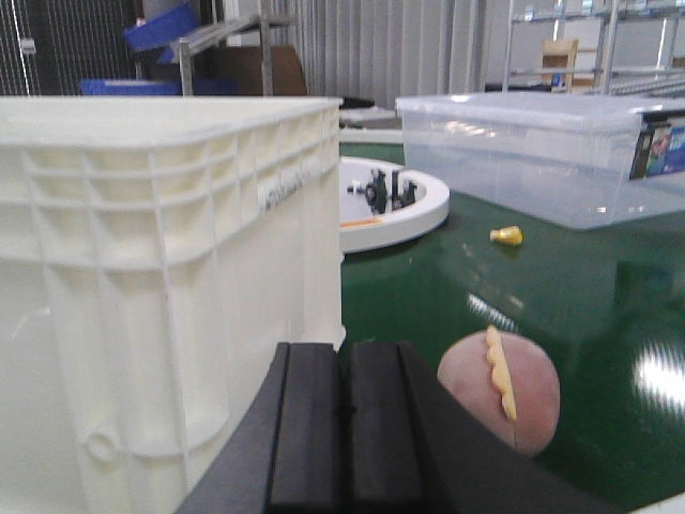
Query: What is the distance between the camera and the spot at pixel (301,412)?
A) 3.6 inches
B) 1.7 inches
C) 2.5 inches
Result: A
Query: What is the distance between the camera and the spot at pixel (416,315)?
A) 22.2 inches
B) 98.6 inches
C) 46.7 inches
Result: A
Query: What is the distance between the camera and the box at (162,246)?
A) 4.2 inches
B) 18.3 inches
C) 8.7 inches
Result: C
